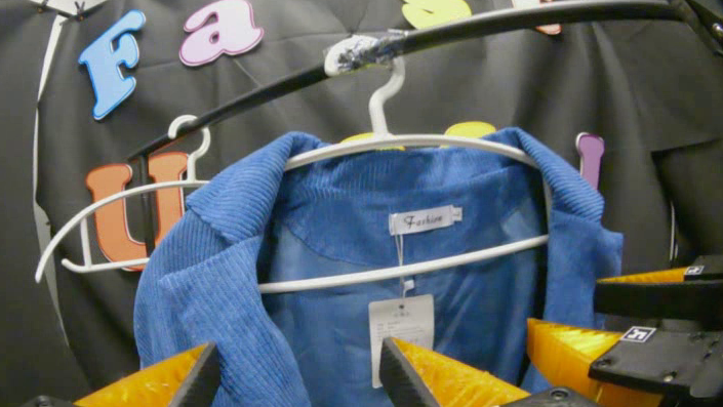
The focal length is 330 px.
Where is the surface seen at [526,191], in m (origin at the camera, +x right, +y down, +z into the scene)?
(0.123, -0.010, 0.221)

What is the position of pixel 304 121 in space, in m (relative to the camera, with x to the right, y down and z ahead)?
(-0.114, -0.192, 0.647)

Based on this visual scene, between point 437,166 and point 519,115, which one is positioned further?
point 519,115

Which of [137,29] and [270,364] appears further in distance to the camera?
[137,29]

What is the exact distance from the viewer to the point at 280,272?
214 millimetres

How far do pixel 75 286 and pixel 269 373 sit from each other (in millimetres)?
808

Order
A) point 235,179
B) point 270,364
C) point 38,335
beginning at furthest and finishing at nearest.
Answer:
point 38,335 > point 235,179 > point 270,364

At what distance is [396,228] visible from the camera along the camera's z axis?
221 millimetres

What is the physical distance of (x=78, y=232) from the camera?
579 mm

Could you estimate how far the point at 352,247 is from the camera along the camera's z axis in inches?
8.71

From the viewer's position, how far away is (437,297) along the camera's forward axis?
22.6 cm

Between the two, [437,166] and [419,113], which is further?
[419,113]

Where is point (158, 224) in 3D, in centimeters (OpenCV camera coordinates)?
(-44.1, 5.3, 61.6)

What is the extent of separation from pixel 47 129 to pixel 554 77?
1327 mm

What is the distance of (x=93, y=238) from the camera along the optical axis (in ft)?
1.952

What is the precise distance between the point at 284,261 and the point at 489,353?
7.66 inches

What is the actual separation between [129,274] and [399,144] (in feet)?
2.300

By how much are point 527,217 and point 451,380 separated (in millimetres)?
159

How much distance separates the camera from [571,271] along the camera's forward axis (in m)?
0.189

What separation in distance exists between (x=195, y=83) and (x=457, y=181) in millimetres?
687

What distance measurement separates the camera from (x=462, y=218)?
0.222 m

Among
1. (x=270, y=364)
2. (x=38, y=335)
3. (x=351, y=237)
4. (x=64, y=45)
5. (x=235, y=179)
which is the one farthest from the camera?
(x=64, y=45)

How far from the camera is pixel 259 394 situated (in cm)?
12.5
